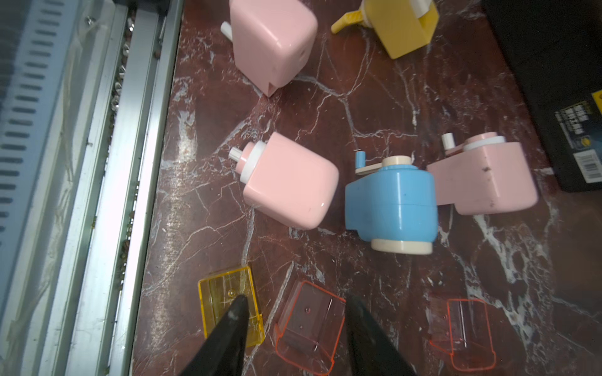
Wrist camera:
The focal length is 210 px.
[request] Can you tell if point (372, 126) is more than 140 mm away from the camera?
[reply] yes
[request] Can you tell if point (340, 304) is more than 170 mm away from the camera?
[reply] yes
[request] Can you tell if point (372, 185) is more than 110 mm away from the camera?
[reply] yes
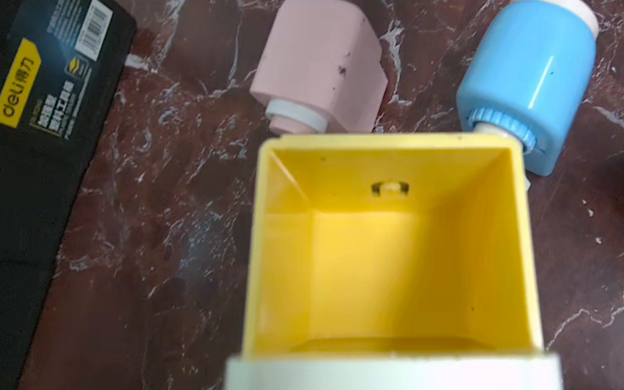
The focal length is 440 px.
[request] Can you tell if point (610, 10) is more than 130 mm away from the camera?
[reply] yes
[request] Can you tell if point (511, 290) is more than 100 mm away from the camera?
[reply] no
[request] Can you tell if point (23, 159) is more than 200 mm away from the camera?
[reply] yes
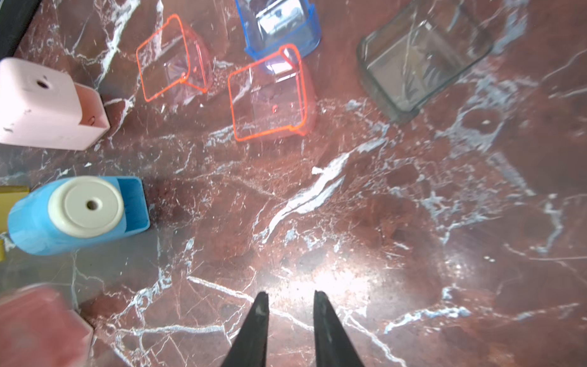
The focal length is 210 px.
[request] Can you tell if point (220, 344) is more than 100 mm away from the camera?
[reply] yes
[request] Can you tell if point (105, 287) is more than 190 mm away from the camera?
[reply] yes
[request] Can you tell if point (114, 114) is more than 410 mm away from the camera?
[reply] no
